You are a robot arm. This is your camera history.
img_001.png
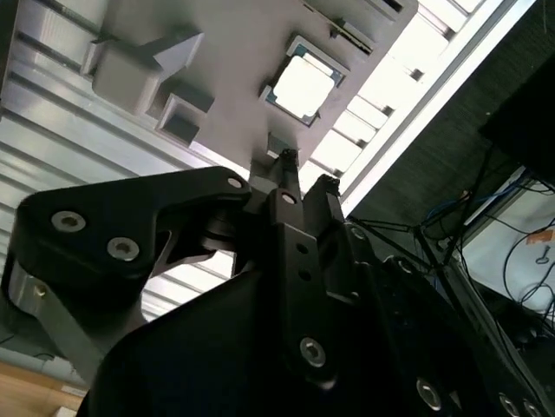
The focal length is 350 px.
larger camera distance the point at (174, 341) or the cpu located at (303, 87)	the cpu located at (303, 87)
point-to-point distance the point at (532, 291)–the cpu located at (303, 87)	1.610 metres
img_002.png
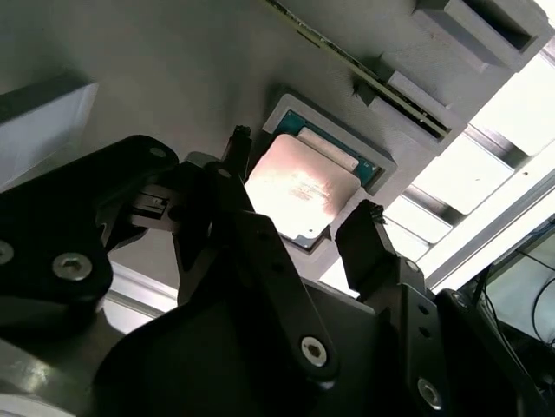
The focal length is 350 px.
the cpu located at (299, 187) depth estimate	0.149 metres
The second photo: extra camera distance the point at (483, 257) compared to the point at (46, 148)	0.060 metres
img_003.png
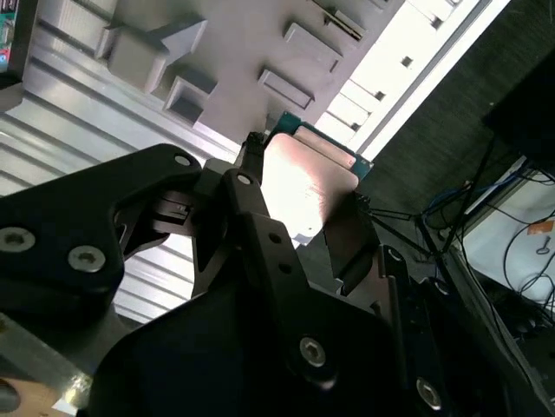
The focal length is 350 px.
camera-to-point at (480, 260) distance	1.392 metres
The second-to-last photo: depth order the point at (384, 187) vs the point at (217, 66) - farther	the point at (384, 187)
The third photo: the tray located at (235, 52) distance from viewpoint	0.329 metres
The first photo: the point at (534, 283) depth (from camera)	1.408 metres
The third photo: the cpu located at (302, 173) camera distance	0.143 metres
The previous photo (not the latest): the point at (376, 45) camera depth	0.132 metres
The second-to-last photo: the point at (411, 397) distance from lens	0.063 metres
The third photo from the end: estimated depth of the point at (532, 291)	1.427 metres
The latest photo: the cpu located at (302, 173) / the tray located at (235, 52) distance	0.235 metres
